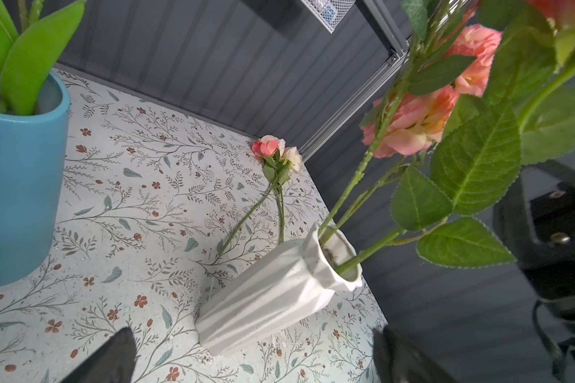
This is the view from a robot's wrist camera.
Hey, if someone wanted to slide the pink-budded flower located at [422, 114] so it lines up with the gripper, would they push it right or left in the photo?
left
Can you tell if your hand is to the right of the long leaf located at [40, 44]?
Yes.
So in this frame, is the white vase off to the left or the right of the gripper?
right
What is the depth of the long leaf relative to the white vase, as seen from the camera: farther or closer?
closer
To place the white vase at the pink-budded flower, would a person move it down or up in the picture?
up
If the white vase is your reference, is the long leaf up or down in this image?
up
